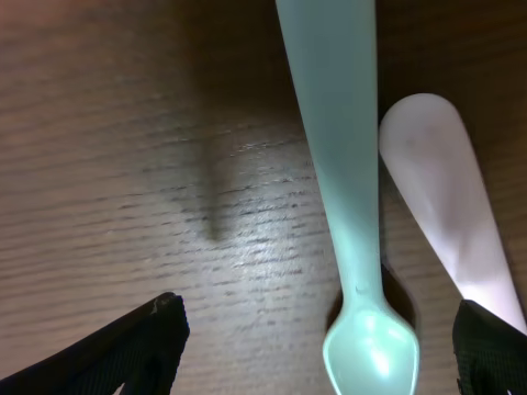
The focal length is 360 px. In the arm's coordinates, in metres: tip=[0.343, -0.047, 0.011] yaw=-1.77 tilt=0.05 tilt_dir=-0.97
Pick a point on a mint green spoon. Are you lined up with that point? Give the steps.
Mint green spoon: at (370, 345)
Spot straight below the gripper: (312, 273)
Error right in the picture ≈ 0.020 m
Error up in the picture ≈ -0.027 m
Picture right, in the arm's axes = (cos(yaw), sin(yaw)) = (cos(-1.77), sin(-1.77)) = (-0.198, -0.980)
Picture up, in the arm's axes = (-sin(yaw), cos(yaw)) = (0.980, -0.198)
Move = error right · picture right + error up · picture up = 0.020 · (-0.198, -0.980) + (-0.027) · (0.980, -0.198) = (-0.030, -0.014) m
Goal = tip + move = (0.343, -0.047) + (-0.030, -0.014) = (0.313, -0.061) m
Distance to move = √((-0.030)² + (-0.014)²) = 0.033 m
Lined up (within 0.02 m)? 0.033 ≥ 0.02, so no
